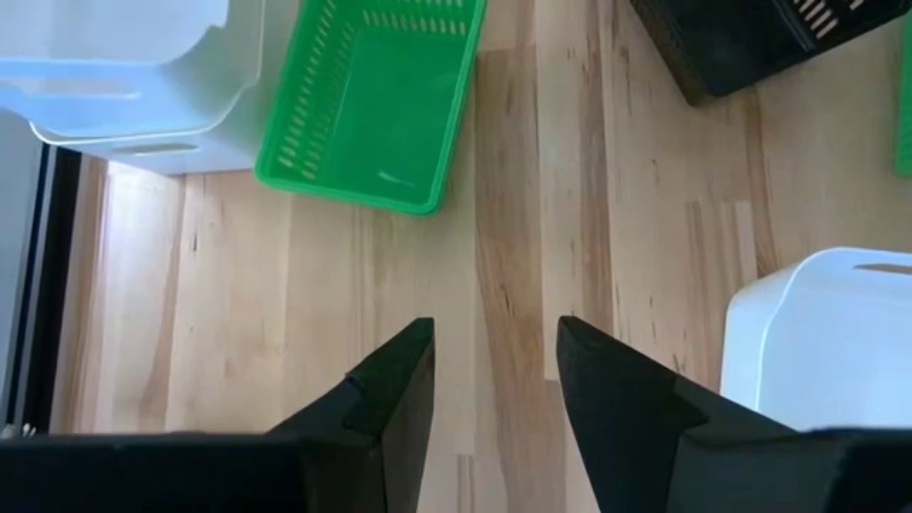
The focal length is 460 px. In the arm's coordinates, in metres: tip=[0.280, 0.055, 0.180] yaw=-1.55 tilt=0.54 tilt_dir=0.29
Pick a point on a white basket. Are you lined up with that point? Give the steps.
White basket: at (818, 325)
Going straight down, the gripper lands at: (525, 341)
Error right in the image ~ 0.179 m
Error up in the image ~ 0.009 m
Image right, in the arm's axes = (cos(yaw), sin(yaw)) = (cos(-1.55), sin(-1.55)) = (0.021, -1.000)
Image up, in the arm's axes = (-sin(yaw), cos(yaw)) = (1.000, 0.021)
Move = error right * image right + error up * image up = 0.179 * (0.021, -1.000) + 0.009 * (1.000, 0.021) = (0.013, -0.179) m
New position = tip + move = (0.280, 0.055) + (0.013, -0.179) = (0.293, -0.124) m
Distance to move = sqrt(0.013**2 + (-0.179)**2) = 0.179 m
Lined up (within 0.02 m)? 0.179 >= 0.02, so no
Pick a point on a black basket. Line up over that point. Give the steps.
Black basket: at (730, 42)
Going straight down, the gripper lands at: (525, 341)
Error right in the image ~ 0.143 m
Error up in the image ~ 0.200 m
Image right, in the arm's axes = (cos(yaw), sin(yaw)) = (cos(-1.55), sin(-1.55)) = (0.021, -1.000)
Image up, in the arm's axes = (-sin(yaw), cos(yaw)) = (1.000, 0.021)
Move = error right * image right + error up * image up = 0.143 * (0.021, -1.000) + 0.200 * (1.000, 0.021) = (0.203, -0.139) m
New position = tip + move = (0.280, 0.055) + (0.203, -0.139) = (0.483, -0.084) m
Distance to move = sqrt(0.203**2 + (-0.139)**2) = 0.246 m
Already lined up (within 0.02 m)? 0.246 >= 0.02, so no
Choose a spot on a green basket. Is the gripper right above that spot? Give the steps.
Green basket: at (362, 128)
Going straight down, the gripper lands at: (525, 341)
Error right in the image ~ -0.115 m
Error up in the image ~ 0.154 m
Image right, in the arm's axes = (cos(yaw), sin(yaw)) = (cos(-1.55), sin(-1.55)) = (0.021, -1.000)
Image up, in the arm's axes = (-sin(yaw), cos(yaw)) = (1.000, 0.021)
Move = error right * image right + error up * image up = -0.115 * (0.021, -1.000) + 0.154 * (1.000, 0.021) = (0.152, 0.118) m
New position = tip + move = (0.280, 0.055) + (0.152, 0.118) = (0.432, 0.173) m
Distance to move = sqrt(0.152**2 + 0.118**2) = 0.192 m
Lined up (within 0.02 m)? 0.192 >= 0.02, so no
